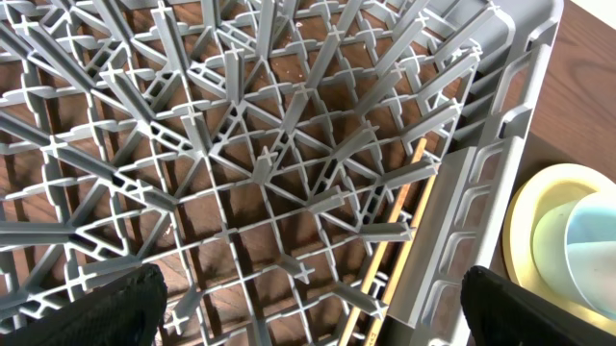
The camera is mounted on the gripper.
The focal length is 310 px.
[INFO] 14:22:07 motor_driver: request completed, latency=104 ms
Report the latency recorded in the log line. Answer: The recorded latency is 104 ms.
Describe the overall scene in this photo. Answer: A grey dish rack with rows of upright prongs sits on a brown surface, seen from above. A yellow round item with a pale blue cup-like object on it is at the right, and two dark gripper tips show at the bottom edge.
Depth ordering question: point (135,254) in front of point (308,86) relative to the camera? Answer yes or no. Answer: Yes
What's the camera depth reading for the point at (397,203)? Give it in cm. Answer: About 28.9 cm
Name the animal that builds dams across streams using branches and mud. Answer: The beaver.
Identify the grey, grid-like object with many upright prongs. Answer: It is a dish rack.
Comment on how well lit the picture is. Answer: The scene is well lit, with the objects clearly visible.
